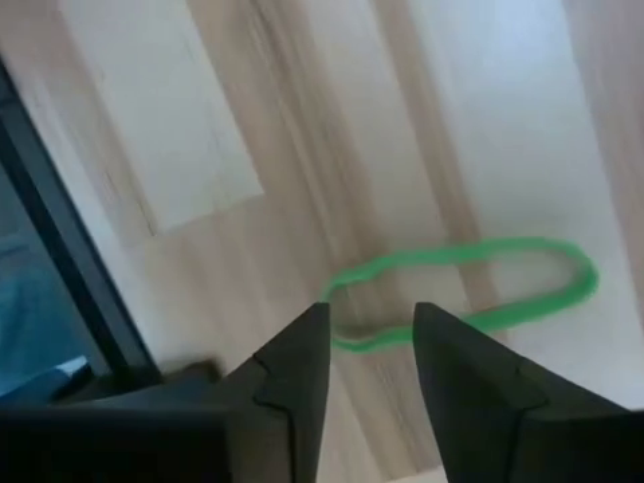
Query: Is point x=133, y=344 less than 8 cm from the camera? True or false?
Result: false
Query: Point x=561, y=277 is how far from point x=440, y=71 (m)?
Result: about 0.065 m
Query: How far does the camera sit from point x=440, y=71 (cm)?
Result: about 11.0 cm
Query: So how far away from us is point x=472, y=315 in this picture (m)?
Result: about 0.124 m
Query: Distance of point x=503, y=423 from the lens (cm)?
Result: about 6.1 cm
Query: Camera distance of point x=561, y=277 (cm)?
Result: about 11.9 cm
